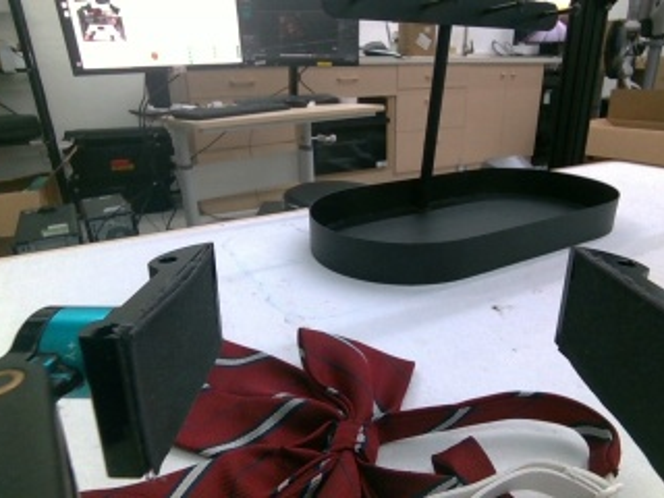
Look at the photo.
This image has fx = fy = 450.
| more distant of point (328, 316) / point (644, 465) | point (328, 316) |
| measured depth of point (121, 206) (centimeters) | 166 |
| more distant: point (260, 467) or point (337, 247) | point (337, 247) |
